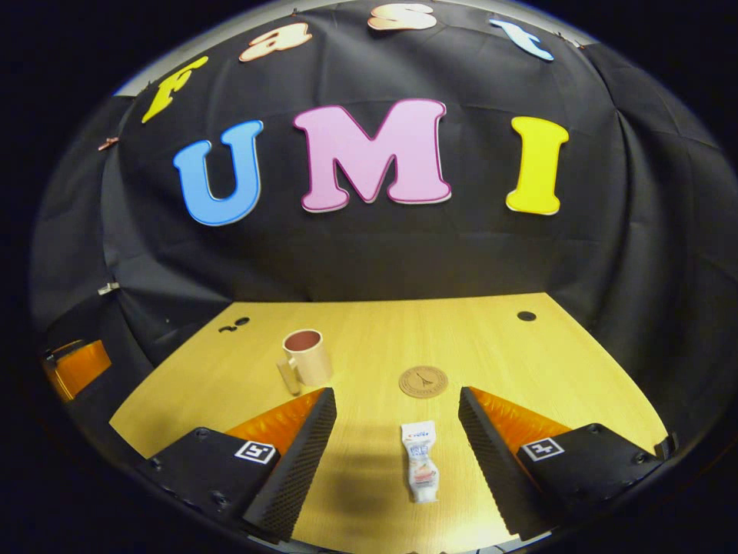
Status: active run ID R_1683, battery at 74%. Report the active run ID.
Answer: R_1683
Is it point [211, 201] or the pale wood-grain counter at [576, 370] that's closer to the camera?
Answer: the pale wood-grain counter at [576, 370]
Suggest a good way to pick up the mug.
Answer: Grip it by the handle or sides, keeping it upright.
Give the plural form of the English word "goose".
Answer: The plural of "goose" is "geese".
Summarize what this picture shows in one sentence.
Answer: A two-fingered gripper is over a light wooden table with a mug, a round brown coaster and a small white tube or packet, in front of a black cloth with colourful letters on it.
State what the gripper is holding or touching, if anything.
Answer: The gripper is open and isn't holding anything.
